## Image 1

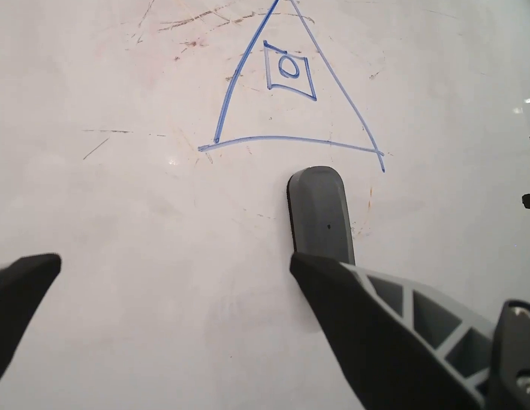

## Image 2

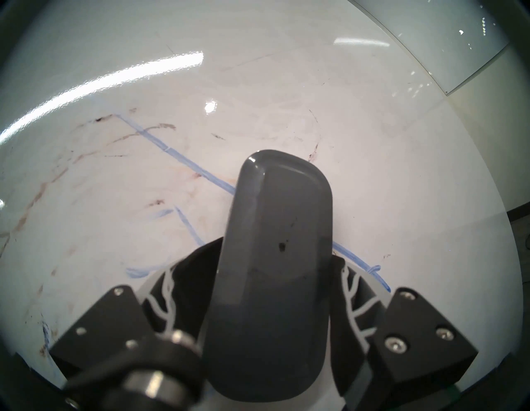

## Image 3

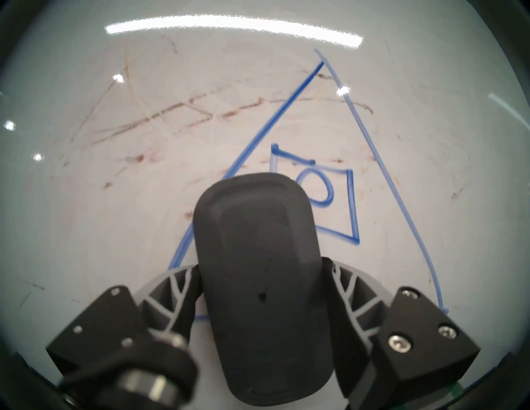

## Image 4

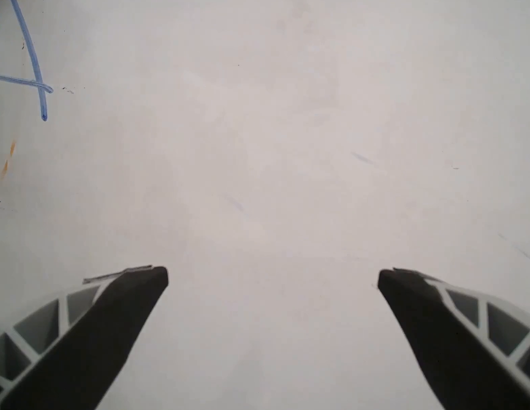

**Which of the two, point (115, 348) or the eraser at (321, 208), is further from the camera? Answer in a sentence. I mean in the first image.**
As for point (115, 348) and the eraser at (321, 208), the farther away is the eraser at (321, 208).

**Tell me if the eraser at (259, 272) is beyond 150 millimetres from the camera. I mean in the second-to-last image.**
no

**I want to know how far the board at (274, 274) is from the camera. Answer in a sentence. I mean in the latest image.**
The distance from the camera to the board at (274, 274) is 219 millimetres.

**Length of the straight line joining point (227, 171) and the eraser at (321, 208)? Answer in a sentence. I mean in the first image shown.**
The Euclidean distance from point (227, 171) to the eraser at (321, 208) measures 93 millimetres.

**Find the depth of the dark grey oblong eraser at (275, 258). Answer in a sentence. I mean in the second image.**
The image puts the dark grey oblong eraser at (275, 258) at a depth of 91 millimetres.

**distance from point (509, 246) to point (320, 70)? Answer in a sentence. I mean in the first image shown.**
As the crow flies, point (509, 246) to point (320, 70) is 433 millimetres.

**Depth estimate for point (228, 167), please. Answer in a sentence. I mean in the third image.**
Point (228, 167) has a depth from the camera of 122 millimetres.

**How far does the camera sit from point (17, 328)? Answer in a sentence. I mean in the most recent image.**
The camera depth at point (17, 328) is 68 millimetres.

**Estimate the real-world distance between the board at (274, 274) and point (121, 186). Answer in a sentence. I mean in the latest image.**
Measured in 3D, the distance from the board at (274, 274) to point (121, 186) is 116 millimetres.

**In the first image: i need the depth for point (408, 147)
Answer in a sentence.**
The image puts point (408, 147) at a depth of 478 millimetres.

